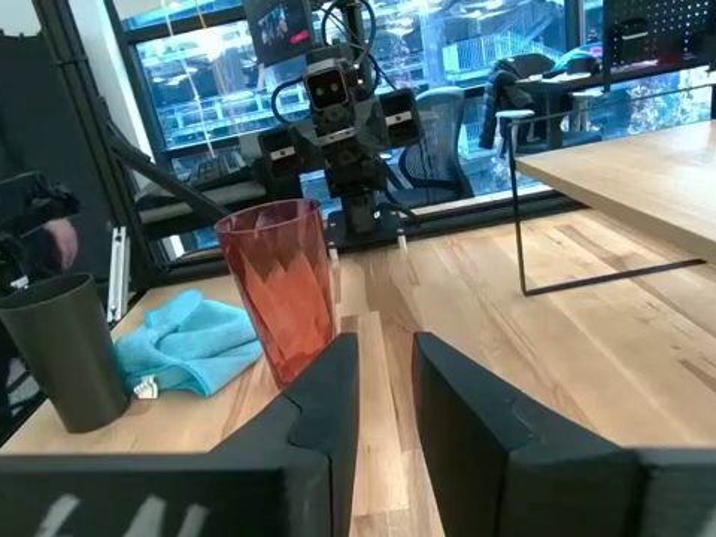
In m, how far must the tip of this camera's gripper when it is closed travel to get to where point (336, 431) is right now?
0.05

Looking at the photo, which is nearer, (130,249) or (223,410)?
(223,410)

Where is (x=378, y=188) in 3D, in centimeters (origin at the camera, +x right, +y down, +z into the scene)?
(3.1, -12.4, 75.9)

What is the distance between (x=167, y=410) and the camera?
0.44 metres

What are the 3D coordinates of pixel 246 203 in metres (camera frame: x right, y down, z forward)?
(-0.255, -0.148, 1.108)

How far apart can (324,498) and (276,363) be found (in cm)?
37.7

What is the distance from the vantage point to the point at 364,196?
75.0cm

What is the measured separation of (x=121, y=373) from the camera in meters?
0.45

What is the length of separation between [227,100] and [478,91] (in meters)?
1.84

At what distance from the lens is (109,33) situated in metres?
3.39

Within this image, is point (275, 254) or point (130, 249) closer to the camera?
point (275, 254)

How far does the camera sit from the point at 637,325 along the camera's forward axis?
439 millimetres

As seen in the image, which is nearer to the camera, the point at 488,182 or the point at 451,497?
the point at 451,497

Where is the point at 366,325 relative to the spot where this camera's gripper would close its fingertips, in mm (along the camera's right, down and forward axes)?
(1, 44, 422)

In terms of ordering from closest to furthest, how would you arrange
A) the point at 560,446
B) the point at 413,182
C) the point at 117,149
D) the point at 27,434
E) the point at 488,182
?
the point at 560,446 < the point at 27,434 < the point at 117,149 < the point at 413,182 < the point at 488,182

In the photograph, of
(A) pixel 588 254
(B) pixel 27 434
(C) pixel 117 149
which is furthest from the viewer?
(C) pixel 117 149

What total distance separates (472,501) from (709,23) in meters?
2.72

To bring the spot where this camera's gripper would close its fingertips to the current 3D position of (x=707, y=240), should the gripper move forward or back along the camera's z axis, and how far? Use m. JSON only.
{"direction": "forward", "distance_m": 0.123}

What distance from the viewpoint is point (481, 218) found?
0.78 metres

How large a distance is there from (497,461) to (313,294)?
34.2 cm

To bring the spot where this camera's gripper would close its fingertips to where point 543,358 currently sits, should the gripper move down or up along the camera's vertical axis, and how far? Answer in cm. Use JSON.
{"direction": "down", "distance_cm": 5.8}

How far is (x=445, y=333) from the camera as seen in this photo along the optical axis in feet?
1.60

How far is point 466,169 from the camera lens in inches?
134.07

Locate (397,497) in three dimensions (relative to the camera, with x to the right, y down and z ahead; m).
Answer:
(0.025, 0.145, 0.306)

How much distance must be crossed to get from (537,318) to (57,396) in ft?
1.47

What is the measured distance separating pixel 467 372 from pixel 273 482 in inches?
2.16

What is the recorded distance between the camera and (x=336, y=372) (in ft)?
0.27
